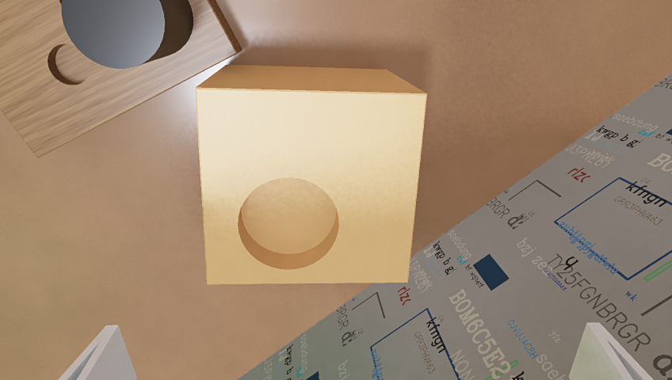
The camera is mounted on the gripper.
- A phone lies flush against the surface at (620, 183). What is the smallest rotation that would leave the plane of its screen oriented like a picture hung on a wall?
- 0°.
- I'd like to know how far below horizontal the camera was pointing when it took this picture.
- 69°.
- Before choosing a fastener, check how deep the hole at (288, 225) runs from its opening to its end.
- 0.012 m.
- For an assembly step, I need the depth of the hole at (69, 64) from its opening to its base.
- 0.007 m.
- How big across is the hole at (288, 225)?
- 0.035 m.
